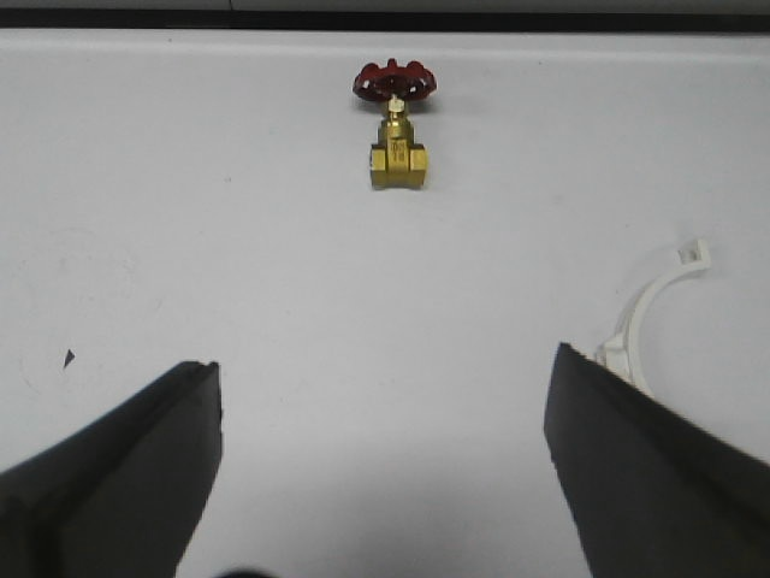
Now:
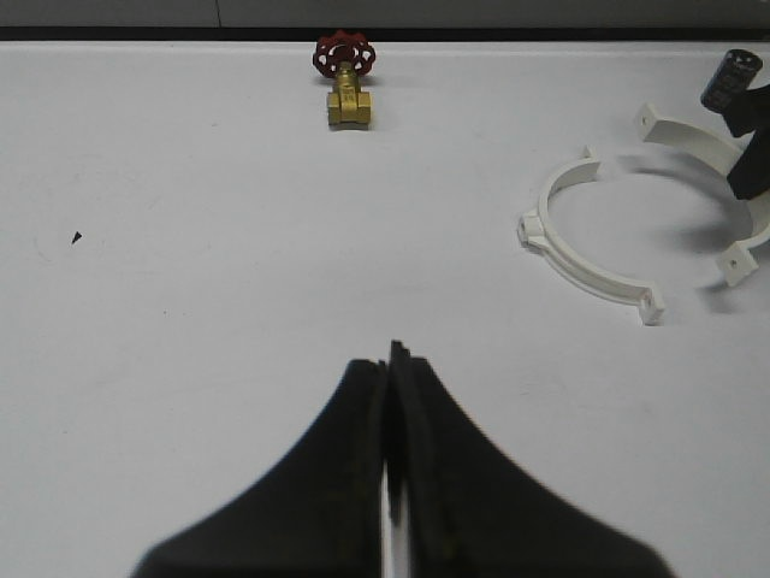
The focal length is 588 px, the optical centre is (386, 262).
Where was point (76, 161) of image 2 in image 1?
[61, 238]
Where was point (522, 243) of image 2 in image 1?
hidden
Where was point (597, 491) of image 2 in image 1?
out of view
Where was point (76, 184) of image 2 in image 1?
[63, 275]
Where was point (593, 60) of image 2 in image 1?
[720, 74]
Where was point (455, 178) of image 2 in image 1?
[525, 272]
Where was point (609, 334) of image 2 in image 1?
hidden
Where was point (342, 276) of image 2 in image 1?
[381, 424]
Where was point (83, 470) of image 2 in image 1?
out of view
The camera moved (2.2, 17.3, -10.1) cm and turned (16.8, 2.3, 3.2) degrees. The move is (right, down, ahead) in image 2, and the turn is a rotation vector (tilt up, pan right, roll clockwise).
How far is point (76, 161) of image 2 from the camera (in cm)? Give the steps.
Match in image 1: (61, 238)
Lens distortion: small
Without the rotation = (61, 238) rotated by (-16.8, -2.3, -3.2) degrees = (21, 436)
Disparity in y = 436 - 161 = 275 px
Pixels from centre = 436 - 262 = 174 px
Depth = (focal length * move down - pixels from centre * move ahead) / disparity = (588 * 17.3 - 174 * (-10.1)) / 275 = (10172.4 - (-1757.4)) / 275 = 11929.8 / 275 = 43.4 cm
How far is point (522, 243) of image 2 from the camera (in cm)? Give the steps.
Match in image 1: hidden, so can't triangulate
Depth by eye ~ 41.7 cm
